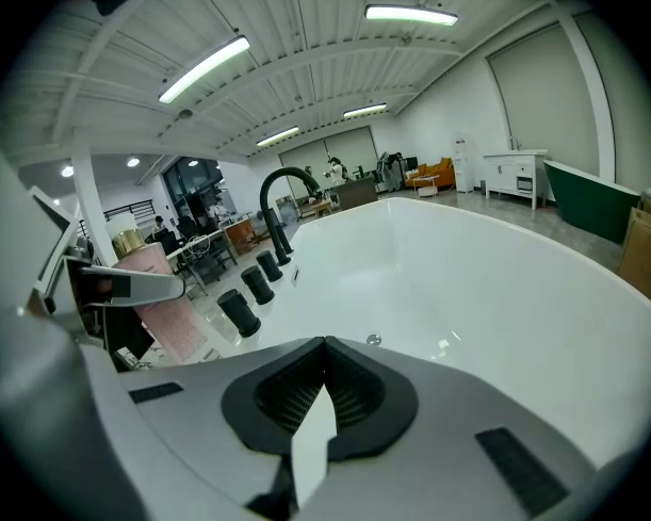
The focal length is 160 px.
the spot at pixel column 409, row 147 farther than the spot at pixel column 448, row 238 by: 388.1 centimetres.
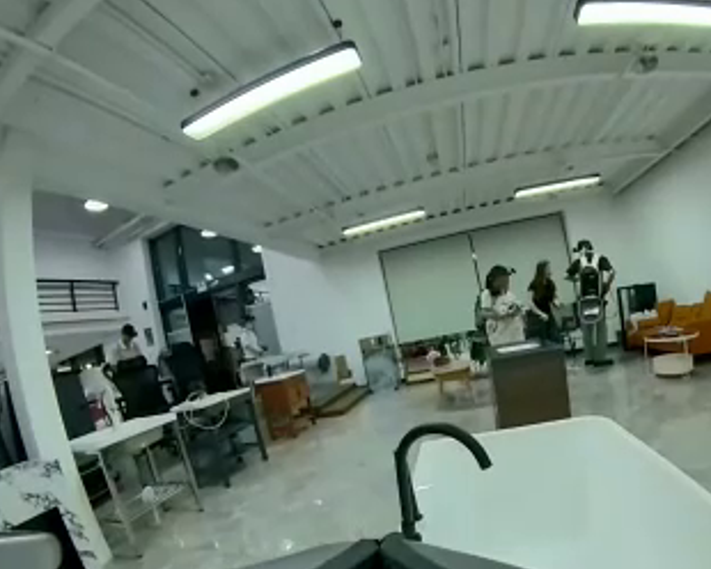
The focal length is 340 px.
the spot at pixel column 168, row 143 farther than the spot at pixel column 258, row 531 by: 105.1 centimetres.
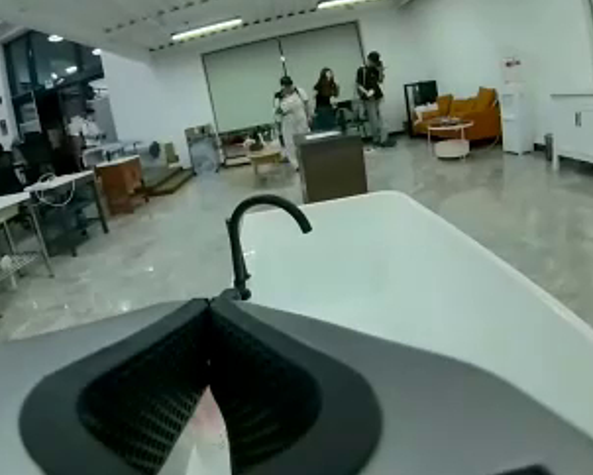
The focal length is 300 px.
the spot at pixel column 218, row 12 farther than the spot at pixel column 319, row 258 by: 241.0 centimetres.
